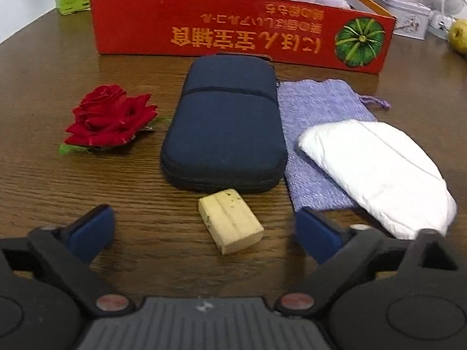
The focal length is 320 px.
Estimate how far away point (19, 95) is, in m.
0.27
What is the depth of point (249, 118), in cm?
19.5
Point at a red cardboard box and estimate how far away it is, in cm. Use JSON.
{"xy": [241, 32], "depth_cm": 31.0}
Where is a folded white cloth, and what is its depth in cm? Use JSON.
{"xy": [377, 172], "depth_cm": 17.4}
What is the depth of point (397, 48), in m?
0.41
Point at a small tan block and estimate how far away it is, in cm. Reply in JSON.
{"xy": [231, 227], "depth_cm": 14.8}
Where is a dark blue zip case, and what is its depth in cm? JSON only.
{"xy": [227, 128], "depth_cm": 18.8}
